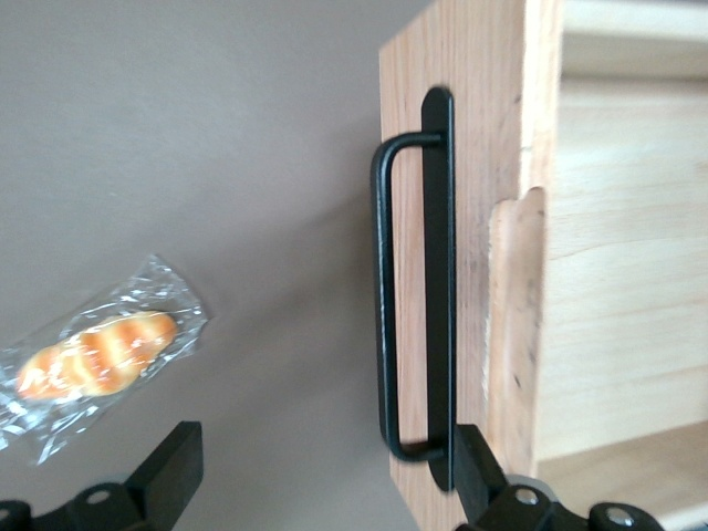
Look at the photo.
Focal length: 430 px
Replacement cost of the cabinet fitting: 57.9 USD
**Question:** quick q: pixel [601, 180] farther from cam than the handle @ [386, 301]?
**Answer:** yes

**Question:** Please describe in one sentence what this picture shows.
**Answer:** The picture shows black gripper fingers near a pale wooden cabinet-like structure with a black handle, while a bread roll in clear plastic wrapping lies on a grey surface to the left.

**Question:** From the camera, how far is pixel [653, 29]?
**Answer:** Somewhere near 199 mm.

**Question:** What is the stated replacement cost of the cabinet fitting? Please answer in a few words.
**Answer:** 57.9 USD

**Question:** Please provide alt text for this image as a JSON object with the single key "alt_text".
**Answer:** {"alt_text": "A bread roll in clear wrapping on a grey surface beside a light wooden structure with a black handle, with black gripper fingers at the bottom edge."}

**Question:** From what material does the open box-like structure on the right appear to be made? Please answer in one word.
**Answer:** Wood

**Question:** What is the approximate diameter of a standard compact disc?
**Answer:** A standard compact disc is approximately 12 centimetres in diameter.

